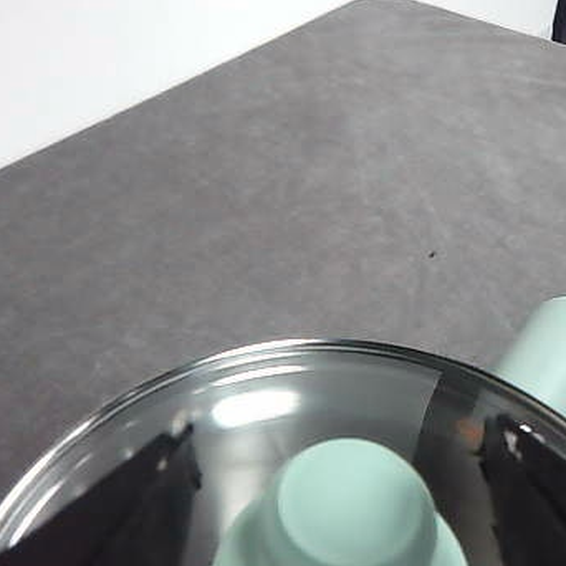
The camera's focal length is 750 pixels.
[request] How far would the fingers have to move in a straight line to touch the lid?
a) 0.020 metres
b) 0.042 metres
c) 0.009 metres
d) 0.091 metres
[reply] d
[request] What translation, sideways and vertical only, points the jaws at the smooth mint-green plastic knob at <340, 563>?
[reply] 0.001 metres left / 0.019 metres down
